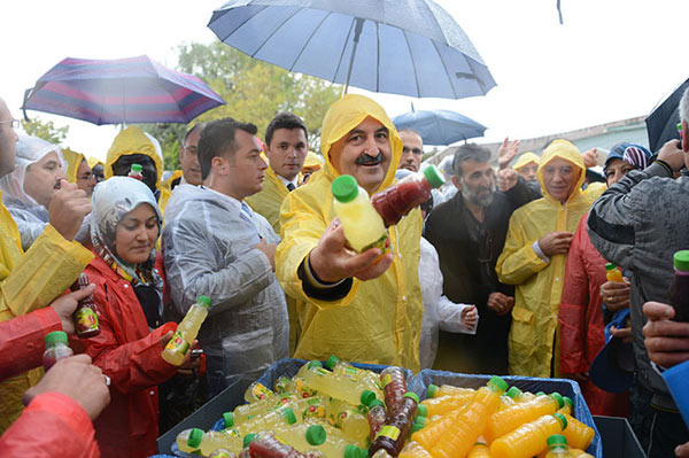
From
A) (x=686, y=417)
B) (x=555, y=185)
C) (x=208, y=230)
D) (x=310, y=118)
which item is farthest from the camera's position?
(x=310, y=118)

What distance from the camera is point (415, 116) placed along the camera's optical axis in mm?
7977

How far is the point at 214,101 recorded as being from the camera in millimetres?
5258

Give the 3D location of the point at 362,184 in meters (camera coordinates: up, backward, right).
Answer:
(0.24, -2.57, 0.09)

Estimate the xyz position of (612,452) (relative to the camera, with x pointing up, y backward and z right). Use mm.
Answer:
(-1038, -2264, 1243)

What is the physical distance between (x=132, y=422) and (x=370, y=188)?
5.46ft

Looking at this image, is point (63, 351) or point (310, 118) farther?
point (310, 118)

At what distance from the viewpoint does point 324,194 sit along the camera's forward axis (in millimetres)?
2584

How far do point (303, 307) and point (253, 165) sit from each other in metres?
1.12

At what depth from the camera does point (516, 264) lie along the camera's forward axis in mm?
4254

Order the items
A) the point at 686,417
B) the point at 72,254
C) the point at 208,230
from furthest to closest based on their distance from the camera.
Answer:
the point at 208,230, the point at 72,254, the point at 686,417

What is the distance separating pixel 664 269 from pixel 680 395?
82 centimetres

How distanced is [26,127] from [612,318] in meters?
22.1

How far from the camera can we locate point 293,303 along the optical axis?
3.82m

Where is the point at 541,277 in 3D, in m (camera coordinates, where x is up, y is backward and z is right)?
(-0.42, -4.26, 1.72)

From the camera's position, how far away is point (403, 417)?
1.84 metres

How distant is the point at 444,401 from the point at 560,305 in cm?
229

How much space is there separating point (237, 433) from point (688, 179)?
85.0 inches

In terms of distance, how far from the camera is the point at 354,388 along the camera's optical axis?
7.32 feet

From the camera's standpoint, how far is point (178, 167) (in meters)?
22.0

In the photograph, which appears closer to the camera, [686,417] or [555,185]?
[686,417]

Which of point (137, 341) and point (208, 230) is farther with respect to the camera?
point (208, 230)

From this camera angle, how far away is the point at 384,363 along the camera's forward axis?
2623 mm
